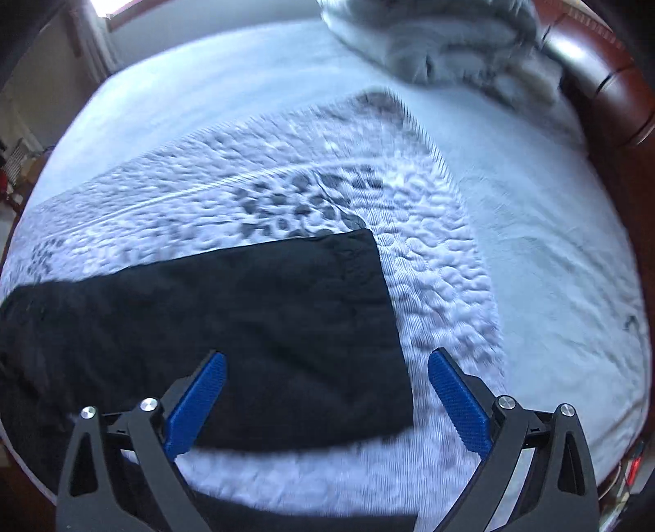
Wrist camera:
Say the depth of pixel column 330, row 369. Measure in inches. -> 8.0 inches
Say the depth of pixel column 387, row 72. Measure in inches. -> 17.7 inches
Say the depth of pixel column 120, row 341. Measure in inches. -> 8.4 inches
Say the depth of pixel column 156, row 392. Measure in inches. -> 7.7 inches
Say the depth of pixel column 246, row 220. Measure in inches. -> 11.5 inches
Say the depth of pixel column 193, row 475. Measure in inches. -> 7.0 inches
